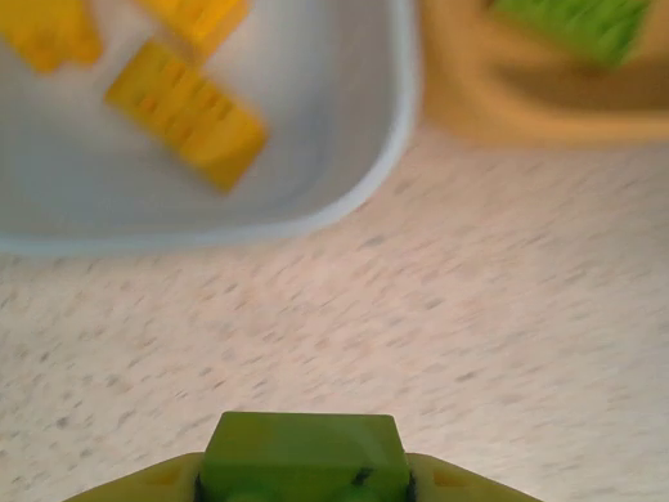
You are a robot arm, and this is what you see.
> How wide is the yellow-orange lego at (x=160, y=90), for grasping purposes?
Just about 3.0cm.
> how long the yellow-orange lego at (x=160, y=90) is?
My estimate is 5.9cm.
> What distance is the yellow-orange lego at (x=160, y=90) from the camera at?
About 19.2cm from the camera.
